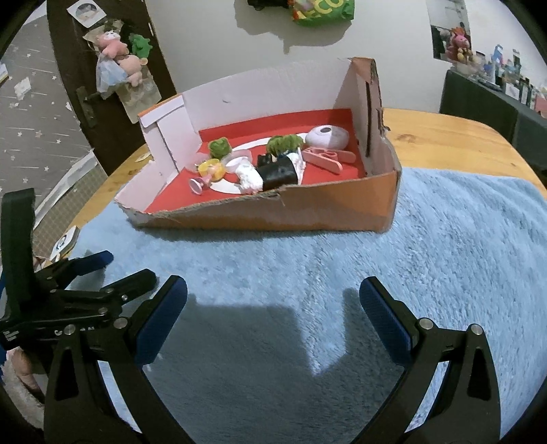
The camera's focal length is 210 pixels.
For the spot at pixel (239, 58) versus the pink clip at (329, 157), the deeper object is the spot at pixel (239, 58).
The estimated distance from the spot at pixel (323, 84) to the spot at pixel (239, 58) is 45.8 inches.
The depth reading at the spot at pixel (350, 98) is 9.7 inches.
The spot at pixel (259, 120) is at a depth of 12.0 inches.
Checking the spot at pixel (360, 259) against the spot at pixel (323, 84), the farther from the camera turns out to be the spot at pixel (323, 84).
